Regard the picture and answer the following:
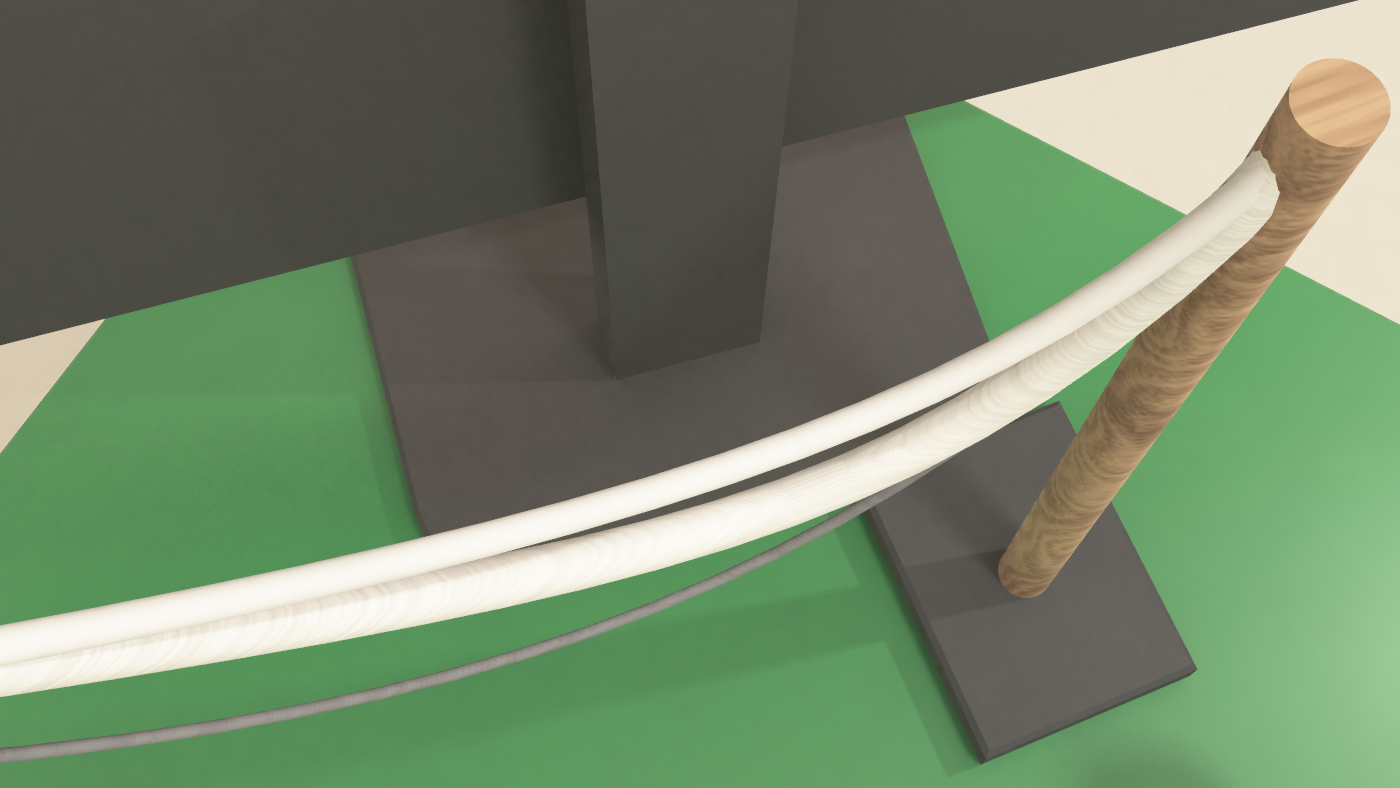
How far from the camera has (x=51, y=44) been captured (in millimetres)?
437

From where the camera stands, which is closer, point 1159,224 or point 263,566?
point 263,566

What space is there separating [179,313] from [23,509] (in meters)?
0.091

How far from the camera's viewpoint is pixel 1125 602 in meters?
0.637

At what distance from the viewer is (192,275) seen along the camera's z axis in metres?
0.562

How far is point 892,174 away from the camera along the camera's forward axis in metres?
0.701

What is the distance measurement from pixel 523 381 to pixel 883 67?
18.6cm

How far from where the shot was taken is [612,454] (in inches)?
25.96

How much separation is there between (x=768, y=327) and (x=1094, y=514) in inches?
6.74

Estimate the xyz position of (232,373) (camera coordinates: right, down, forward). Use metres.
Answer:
(-0.174, -0.008, 0.679)

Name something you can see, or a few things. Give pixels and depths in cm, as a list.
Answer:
- monitor (521, 120): 53.3 cm

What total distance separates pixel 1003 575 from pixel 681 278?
0.153m

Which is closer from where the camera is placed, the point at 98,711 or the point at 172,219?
the point at 172,219

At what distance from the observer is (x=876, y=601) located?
2.137ft

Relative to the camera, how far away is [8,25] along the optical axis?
0.426 meters

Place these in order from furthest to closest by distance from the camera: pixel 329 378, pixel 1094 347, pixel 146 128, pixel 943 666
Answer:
pixel 329 378
pixel 943 666
pixel 146 128
pixel 1094 347

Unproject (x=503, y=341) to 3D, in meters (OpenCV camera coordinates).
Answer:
(-0.072, -0.019, 0.675)

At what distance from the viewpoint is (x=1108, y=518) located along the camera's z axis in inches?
25.51
